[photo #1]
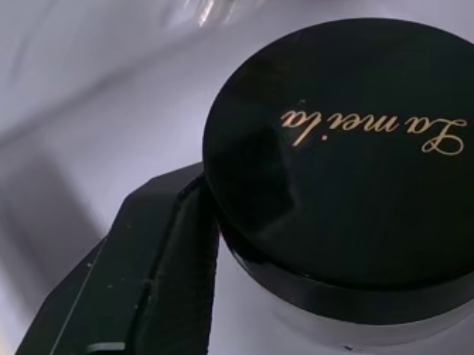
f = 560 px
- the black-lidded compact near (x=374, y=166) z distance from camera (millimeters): 79
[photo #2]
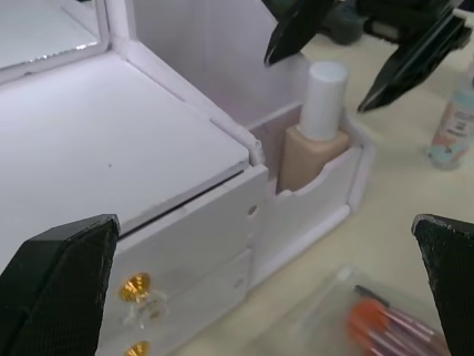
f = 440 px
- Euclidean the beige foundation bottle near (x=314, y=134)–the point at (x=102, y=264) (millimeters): 209
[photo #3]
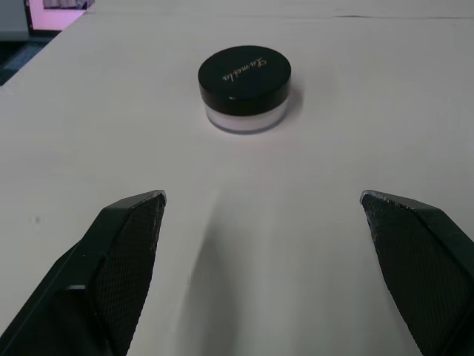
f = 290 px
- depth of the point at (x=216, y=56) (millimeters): 178
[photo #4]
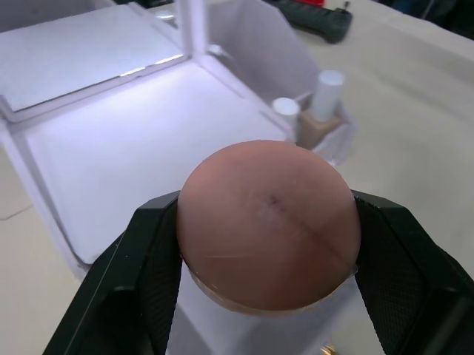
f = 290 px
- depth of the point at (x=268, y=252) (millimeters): 79
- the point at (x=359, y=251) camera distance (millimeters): 87
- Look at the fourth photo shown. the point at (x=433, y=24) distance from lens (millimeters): 620
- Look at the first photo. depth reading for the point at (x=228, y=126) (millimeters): 87
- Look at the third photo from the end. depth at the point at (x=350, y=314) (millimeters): 269
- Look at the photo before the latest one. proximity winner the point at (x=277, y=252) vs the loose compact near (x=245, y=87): point at (x=277, y=252)
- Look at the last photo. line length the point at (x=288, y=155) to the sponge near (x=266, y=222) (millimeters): 26
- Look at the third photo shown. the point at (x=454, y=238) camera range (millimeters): 64
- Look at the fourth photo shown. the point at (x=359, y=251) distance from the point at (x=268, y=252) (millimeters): 30
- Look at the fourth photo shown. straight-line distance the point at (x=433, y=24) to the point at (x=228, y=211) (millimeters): 762
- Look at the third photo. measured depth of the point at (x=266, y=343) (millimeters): 102
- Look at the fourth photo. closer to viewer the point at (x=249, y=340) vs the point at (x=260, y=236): point at (x=260, y=236)
